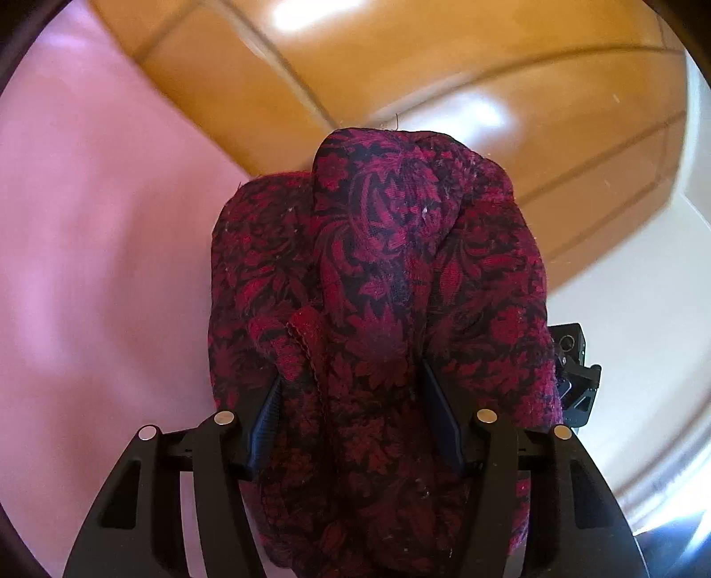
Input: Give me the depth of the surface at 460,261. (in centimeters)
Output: 11.7
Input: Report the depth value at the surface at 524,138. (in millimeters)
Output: 457
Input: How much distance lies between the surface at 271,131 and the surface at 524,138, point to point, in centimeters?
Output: 54.0
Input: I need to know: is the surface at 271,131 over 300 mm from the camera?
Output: Yep
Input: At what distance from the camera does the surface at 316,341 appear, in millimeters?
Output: 100
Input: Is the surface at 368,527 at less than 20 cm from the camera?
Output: Yep
